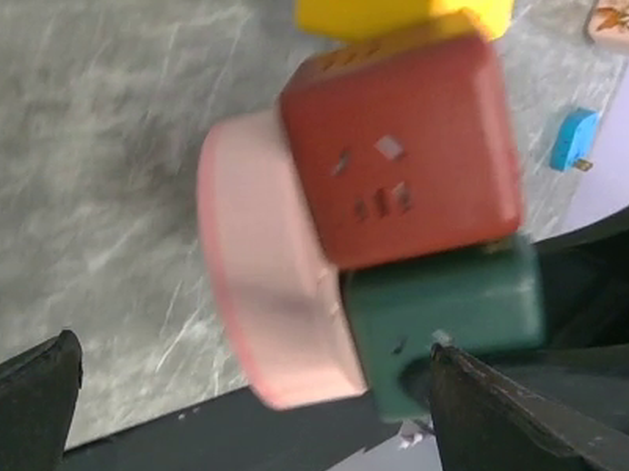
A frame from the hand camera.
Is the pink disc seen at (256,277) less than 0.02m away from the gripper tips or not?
nope
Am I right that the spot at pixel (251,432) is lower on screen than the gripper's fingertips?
yep
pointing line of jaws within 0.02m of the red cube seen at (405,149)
nope
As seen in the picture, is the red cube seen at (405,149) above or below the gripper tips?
above
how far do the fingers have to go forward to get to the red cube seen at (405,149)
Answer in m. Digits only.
0.047
